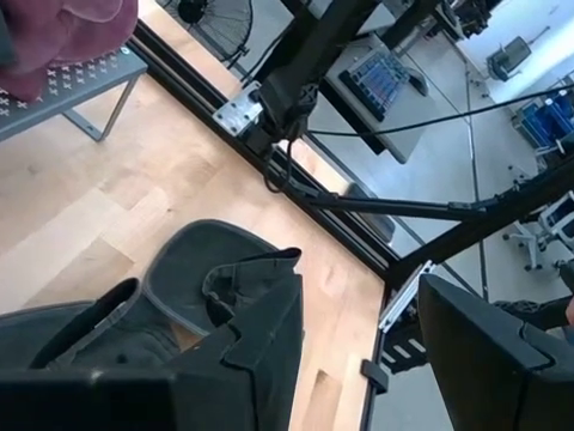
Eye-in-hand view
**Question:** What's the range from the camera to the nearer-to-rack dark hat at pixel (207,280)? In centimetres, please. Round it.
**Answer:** 49 cm

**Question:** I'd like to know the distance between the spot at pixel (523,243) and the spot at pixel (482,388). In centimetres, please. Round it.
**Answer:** 490 cm

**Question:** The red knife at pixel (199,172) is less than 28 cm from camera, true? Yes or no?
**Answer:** This photo doesn't show any red knife.

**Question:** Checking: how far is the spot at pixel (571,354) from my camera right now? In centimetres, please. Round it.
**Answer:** 6 cm

